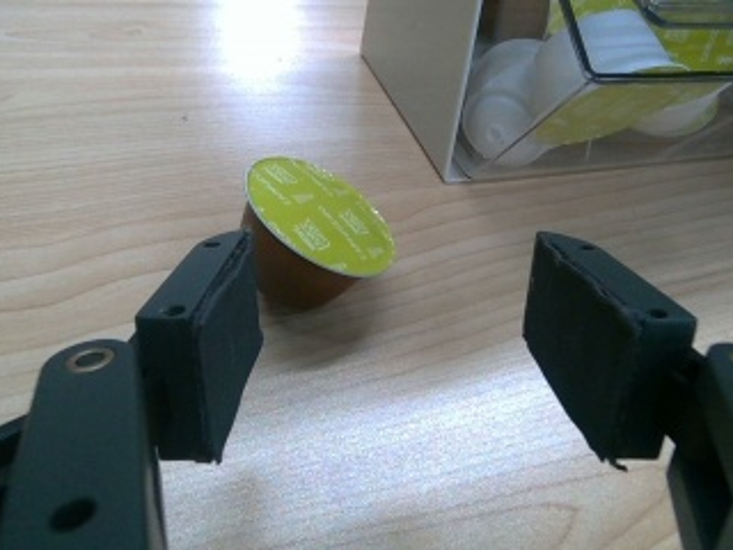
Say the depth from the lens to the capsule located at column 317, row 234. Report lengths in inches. Close to 5.7 inches.
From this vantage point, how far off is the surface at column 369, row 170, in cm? Maybe 22.8 centimetres.
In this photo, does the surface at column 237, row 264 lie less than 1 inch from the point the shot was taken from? no
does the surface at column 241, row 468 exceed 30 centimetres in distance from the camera no
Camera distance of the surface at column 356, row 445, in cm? Depth: 14.4 centimetres.
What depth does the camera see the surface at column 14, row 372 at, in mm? About 141 millimetres from the camera.
